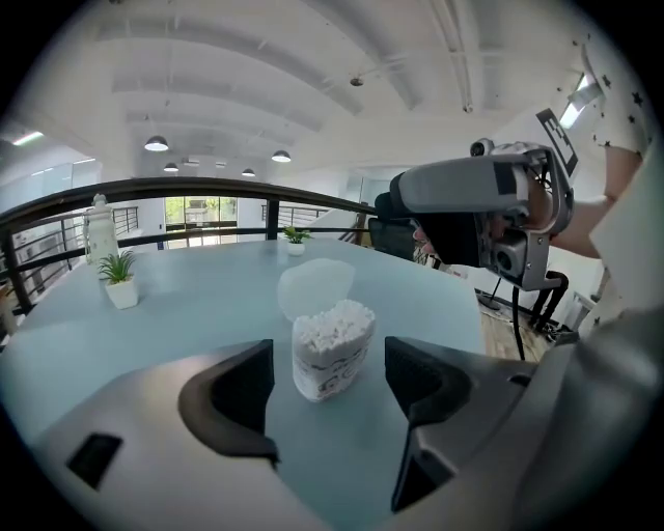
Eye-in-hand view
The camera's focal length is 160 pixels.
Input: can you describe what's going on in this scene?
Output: a light blue table stands by a dark railing in a bright white room with hanging lamps, and it has small potted plants and a tub of white cotton swabs on it. a gripper's open jaws are in the foreground, and a second gripper-like device comes in from the right with a person's arm behind it.
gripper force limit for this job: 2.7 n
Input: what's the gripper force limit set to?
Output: 2.7 n
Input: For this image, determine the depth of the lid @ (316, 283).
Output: 0.129m
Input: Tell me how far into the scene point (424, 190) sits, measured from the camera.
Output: 0.073m
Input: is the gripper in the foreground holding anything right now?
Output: no, its jaws are open and don't seem to be holding anything.
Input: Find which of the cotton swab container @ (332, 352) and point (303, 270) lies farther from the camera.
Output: point (303, 270)
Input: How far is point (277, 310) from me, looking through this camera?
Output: 0.234m
